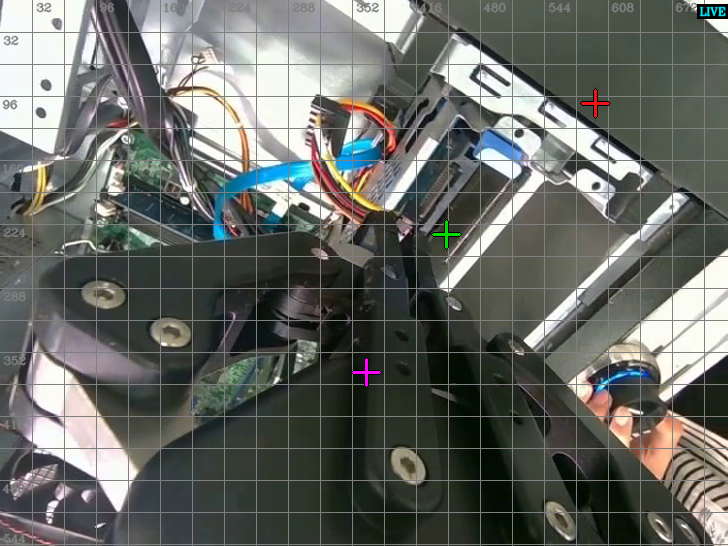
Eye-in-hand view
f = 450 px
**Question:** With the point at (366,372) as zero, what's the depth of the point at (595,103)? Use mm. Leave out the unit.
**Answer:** 54

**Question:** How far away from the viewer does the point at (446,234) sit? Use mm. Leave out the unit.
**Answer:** 180

